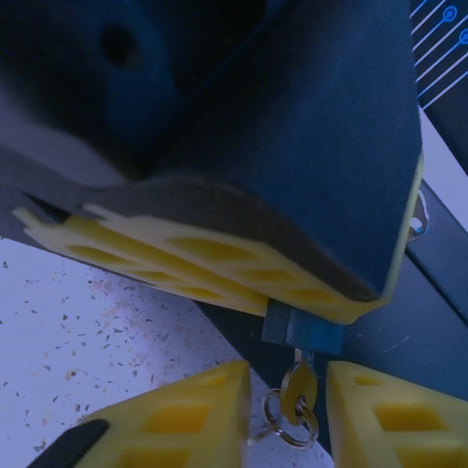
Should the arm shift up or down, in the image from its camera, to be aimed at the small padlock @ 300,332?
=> Up
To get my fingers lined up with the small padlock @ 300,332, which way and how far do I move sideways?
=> Right: 0.1 inches
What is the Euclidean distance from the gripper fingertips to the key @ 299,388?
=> Around 0.2 inches
